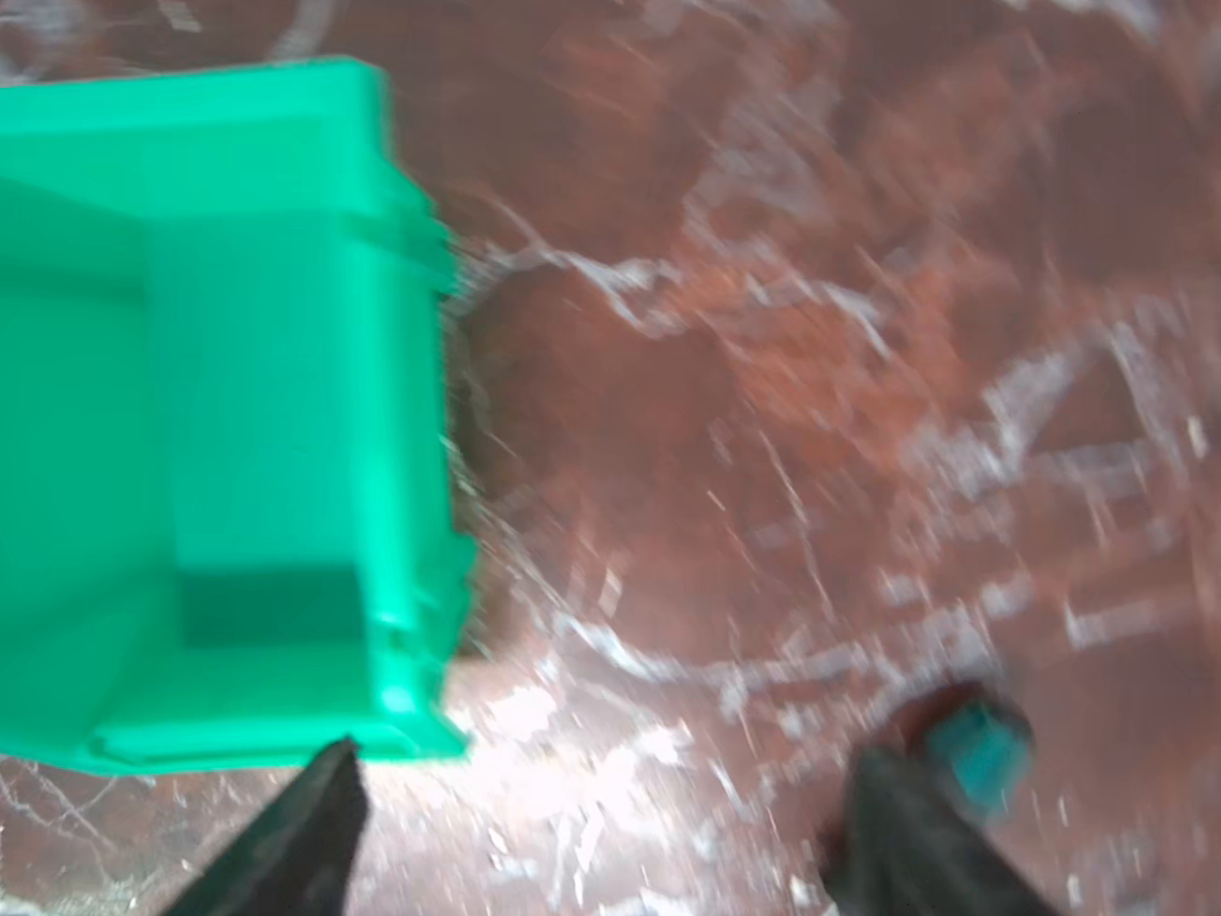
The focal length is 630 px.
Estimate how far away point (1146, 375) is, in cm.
21.8
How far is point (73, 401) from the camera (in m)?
0.192
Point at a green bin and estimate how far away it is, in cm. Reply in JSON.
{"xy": [156, 263], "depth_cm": 22.3}
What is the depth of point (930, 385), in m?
0.219
